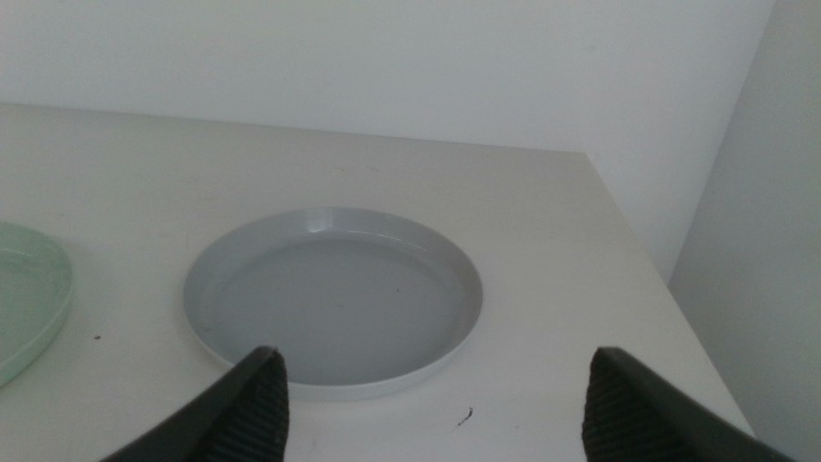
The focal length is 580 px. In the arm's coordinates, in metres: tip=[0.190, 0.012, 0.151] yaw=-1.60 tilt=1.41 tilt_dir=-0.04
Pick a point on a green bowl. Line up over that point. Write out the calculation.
Green bowl: at (35, 267)
Spot straight below the gripper: below the picture
Error right in the picture ≈ -0.249 m
Error up in the picture ≈ 0.239 m
Picture right, in the arm's axes = (cos(yaw), sin(yaw)) = (cos(-1.60), sin(-1.60)) = (-0.029, -1.000)
Picture up, in the arm's axes = (-sin(yaw), cos(yaw)) = (1.000, -0.029)
Move = error right × picture right + error up × picture up = -0.249 × (-0.029, -1.000) + 0.239 × (1.000, -0.029) = (0.246, 0.242) m
Goal = tip + move = (0.190, 0.012) + (0.246, 0.242) = (0.436, 0.254) m
Length of the move = √(0.246² + 0.242²) = 0.345 m
Lined up to begin with (within 0.02 m)? 0.345 ≥ 0.02, so no
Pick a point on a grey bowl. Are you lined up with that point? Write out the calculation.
Grey bowl: at (343, 286)
Spot straight below the gripper: below the picture
Error right in the picture ≈ -0.043 m
Error up in the picture ≈ 0.244 m
Picture right, in the arm's axes = (cos(yaw), sin(yaw)) = (cos(-1.60), sin(-1.60)) = (-0.029, -1.000)
Picture up, in the arm's axes = (-sin(yaw), cos(yaw)) = (1.000, -0.029)
Move = error right × picture right + error up × picture up = -0.043 × (-0.029, -1.000) + 0.244 × (1.000, -0.029) = (0.245, 0.036) m
Goal = tip + move = (0.190, 0.012) + (0.245, 0.036) = (0.435, 0.048) m
Length of the move = √(0.245² + 0.036²) = 0.248 m
Lined up (within 0.02 m)? 0.248 ≥ 0.02, so no
